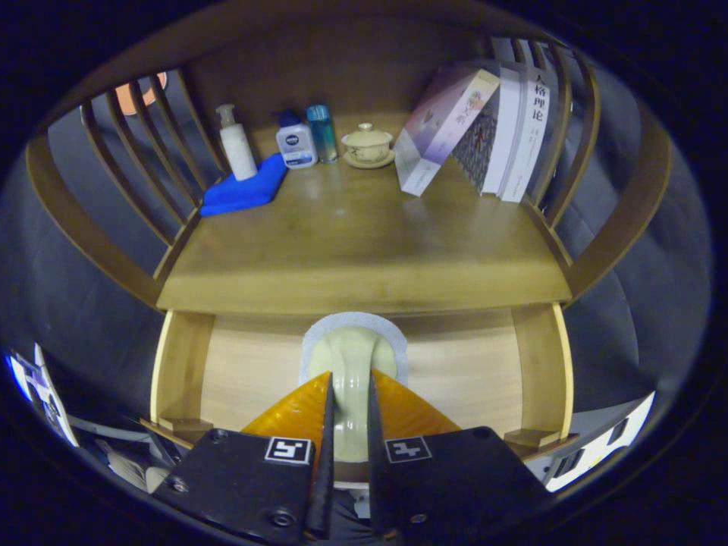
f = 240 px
Is the spot at pixel 198,299 more remote from the camera than the spot at pixel 278,232? (Y/N) N
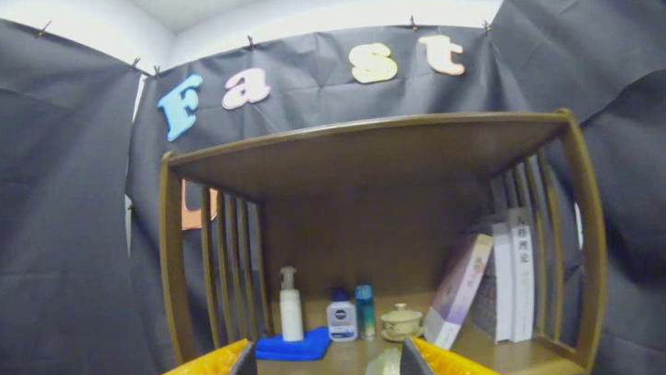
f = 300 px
Is the spot at pixel 240,30 more remote from the camera than the spot at pixel 245,327? (Y/N) Y
